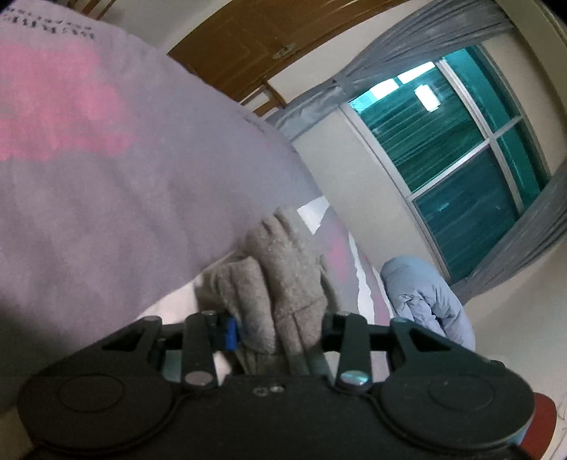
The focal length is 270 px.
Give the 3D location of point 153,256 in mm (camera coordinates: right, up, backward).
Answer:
(-58, -7, -113)

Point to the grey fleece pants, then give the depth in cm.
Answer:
(284, 269), 13.3 cm

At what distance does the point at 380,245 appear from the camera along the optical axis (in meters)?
1.699

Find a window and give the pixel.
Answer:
(454, 149)

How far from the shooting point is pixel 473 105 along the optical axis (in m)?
1.352

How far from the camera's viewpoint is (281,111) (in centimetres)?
145.7

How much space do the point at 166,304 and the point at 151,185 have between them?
0.069 meters

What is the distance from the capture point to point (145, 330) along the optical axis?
0.081 m

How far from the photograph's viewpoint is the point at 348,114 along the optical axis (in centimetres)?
152.9

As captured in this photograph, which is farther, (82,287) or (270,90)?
(270,90)

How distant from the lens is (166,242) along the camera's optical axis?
0.126 meters

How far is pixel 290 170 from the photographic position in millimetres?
672

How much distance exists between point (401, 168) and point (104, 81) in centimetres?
177.8

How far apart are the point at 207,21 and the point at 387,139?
5.177 ft

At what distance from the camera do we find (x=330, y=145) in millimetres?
1583

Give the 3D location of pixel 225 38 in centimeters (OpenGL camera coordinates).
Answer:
(-37.1, 142.2, -142.1)

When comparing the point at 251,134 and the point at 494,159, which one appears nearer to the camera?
the point at 251,134

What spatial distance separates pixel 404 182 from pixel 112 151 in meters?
1.791

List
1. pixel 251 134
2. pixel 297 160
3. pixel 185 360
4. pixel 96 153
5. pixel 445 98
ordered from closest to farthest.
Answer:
pixel 185 360 → pixel 96 153 → pixel 251 134 → pixel 297 160 → pixel 445 98
